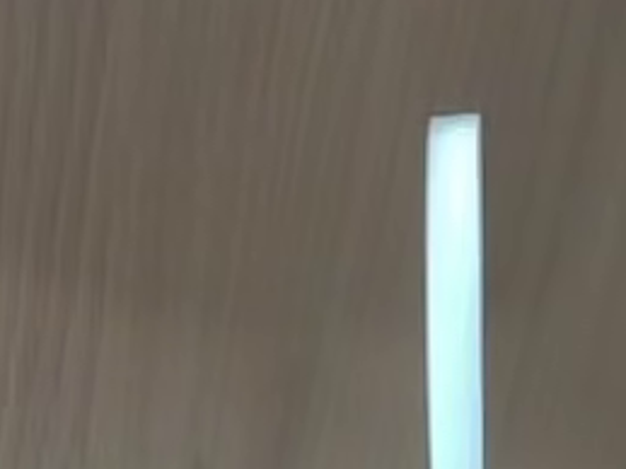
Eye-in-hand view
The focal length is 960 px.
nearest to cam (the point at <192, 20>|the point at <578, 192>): The point at <192, 20>.
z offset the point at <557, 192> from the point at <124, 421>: 16.2 centimetres.
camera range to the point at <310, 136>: 35.8 centimetres.
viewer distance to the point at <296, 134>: 35.2 centimetres.
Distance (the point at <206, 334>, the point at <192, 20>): 10.6 centimetres.
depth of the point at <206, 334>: 34.4 centimetres.
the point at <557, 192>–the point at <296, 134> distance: 18.9 centimetres.
